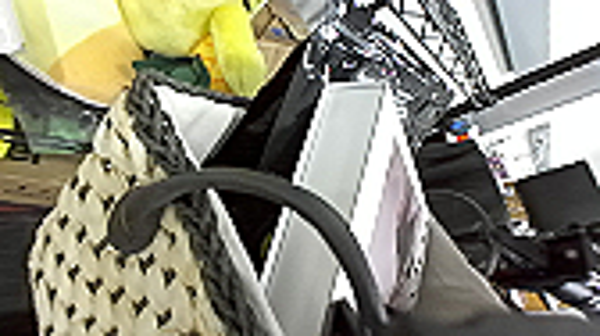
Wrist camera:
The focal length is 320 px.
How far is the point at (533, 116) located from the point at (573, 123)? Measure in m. 0.38 metres.
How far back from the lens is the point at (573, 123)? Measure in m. 1.82 metres.
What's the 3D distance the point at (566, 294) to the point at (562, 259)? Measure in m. 0.04 metres.
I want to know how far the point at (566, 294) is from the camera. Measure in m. 0.36 metres.
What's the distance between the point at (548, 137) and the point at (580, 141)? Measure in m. 0.36 metres.
